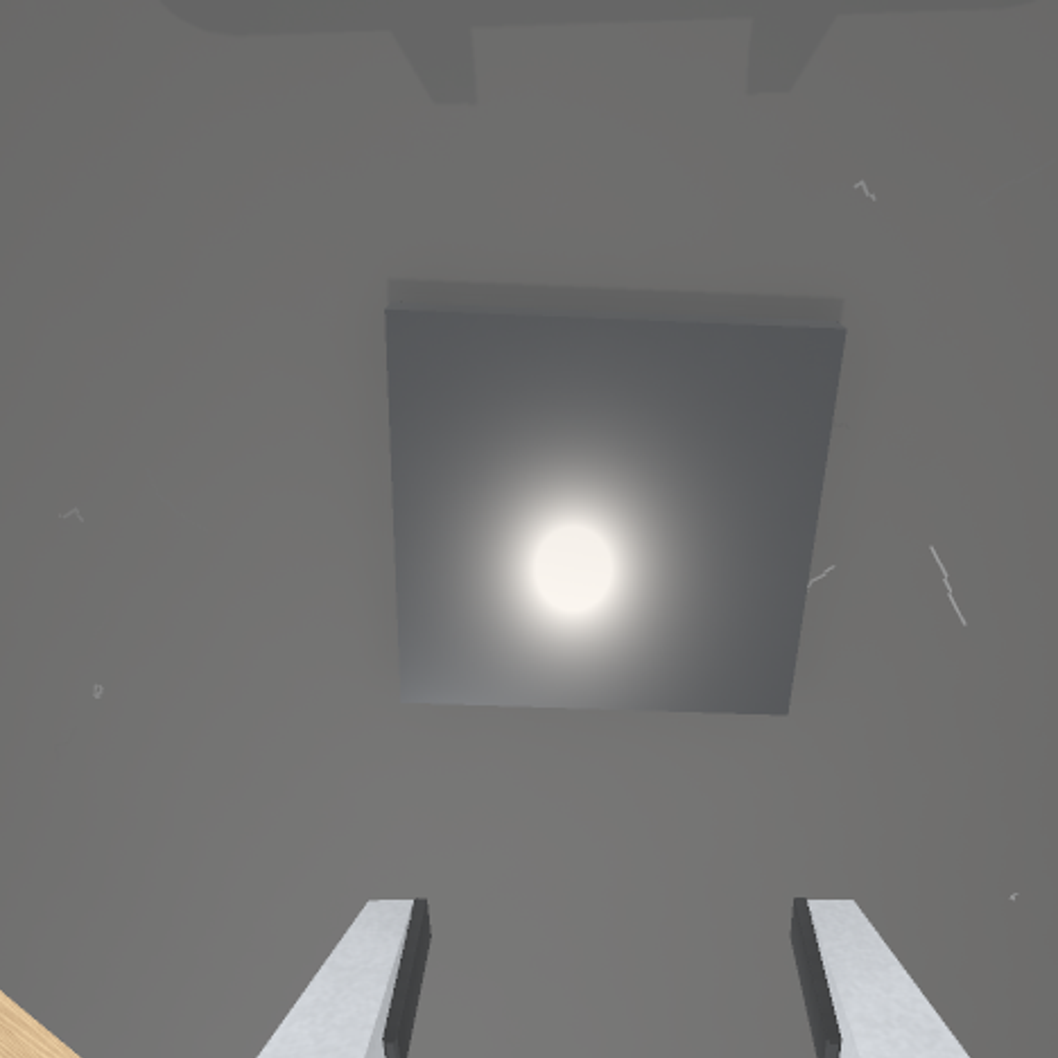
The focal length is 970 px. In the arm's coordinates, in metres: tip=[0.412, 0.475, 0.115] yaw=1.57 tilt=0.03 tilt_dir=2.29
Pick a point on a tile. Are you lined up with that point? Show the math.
Tile: pixel (604, 505)
Spot straight below the gripper: (594, 505)
Gap right in the picture: about 0.003 m
Gap up in the picture: about 0.000 m
Picture right, in the arm's axes = (cos(yaw), sin(yaw)) = (cos(1.57), sin(1.57)) = (0.001, 1.000)
Picture up, in the arm's axes = (-sin(yaw), cos(yaw)) = (-1.000, 0.001)
Move = gap right * picture right + gap up * picture up = 0.003 * (0.001, 1.000) + 0.000 * (-1.000, 0.001) = (0.000, 0.003) m
Goal = tip + move = (0.412, 0.475) + (0.000, 0.003) = (0.412, 0.478) m
Length of the move = sqrt(0.000^2 + 0.003^2) = 0.003 m
Lined up (within 0.02 m)? 0.003 < 0.02, so yes
